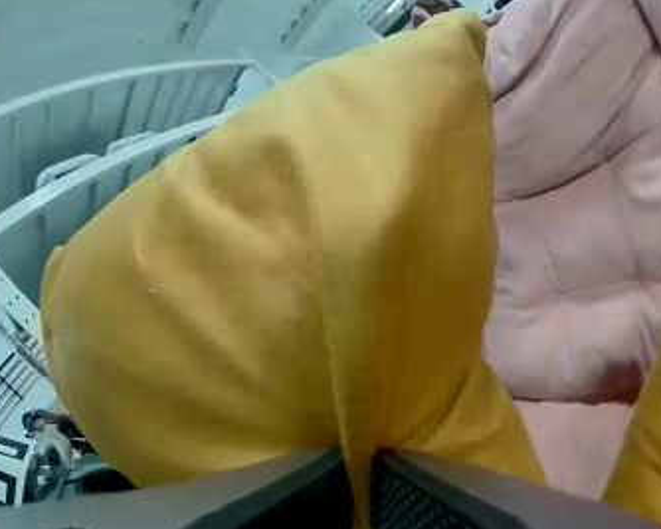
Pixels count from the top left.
Nearer to camera: the surface at (133, 147), or the surface at (586, 296)?
Answer: surface at (586, 296)
Answer this for the image: the surface at (624, 260) closer to the camera than the surface at (572, 260)?
Answer: Yes.
Quick check: how far is the surface at (133, 147) from the surface at (202, 111), in cm? Just the number.
Answer: 123.5
For this image, determine the depth of the surface at (123, 131). Report lengths in cm. Just the number.
Answer: 139.0
depth check: the surface at (202, 111) beyond the surface at (557, 359)?
Answer: Yes.
In the actual world, the surface at (572, 260) is how far from the surface at (123, 131), in cm? Just the number.
Answer: 189.7
How far apart, point to point, are the surface at (624, 260) and the surface at (557, 359), in cm? Just the number.
Answer: 15.6
